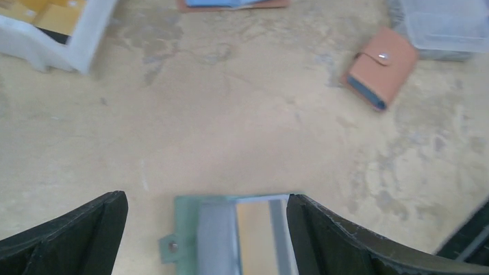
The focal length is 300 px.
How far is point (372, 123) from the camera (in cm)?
39.8
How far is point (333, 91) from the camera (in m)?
0.400
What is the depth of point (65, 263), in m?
0.090
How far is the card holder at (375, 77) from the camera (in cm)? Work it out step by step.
Real size ≈ 7.3 cm
Opposite edges: (359, 52), (403, 83)
Apparent size = √((403 - 359)² + (83 - 52)²) = 54 px
Depth = focal length · real size / apparent size = 300 · 7.3 / 54 = 40.6 cm
